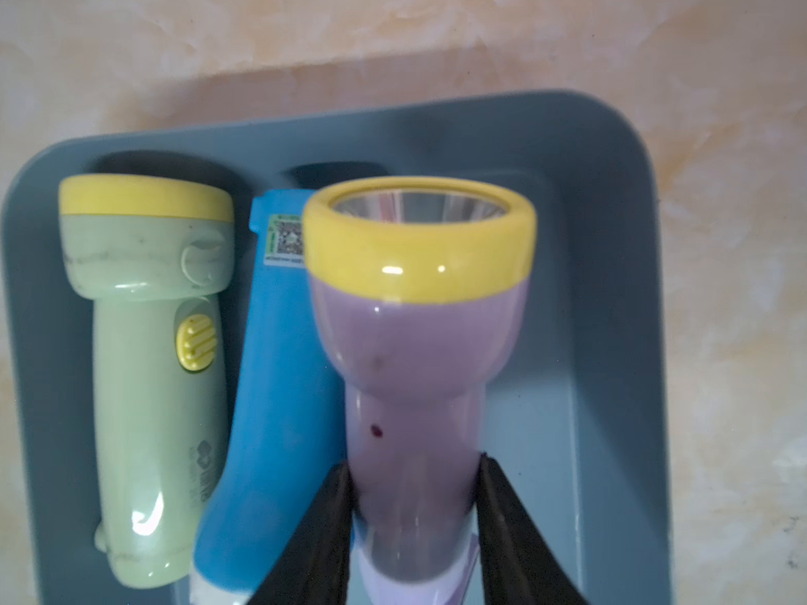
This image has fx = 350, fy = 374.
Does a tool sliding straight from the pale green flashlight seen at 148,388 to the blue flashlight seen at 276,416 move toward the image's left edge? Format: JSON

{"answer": "no"}

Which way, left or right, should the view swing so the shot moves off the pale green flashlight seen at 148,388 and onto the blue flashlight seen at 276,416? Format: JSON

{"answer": "right"}

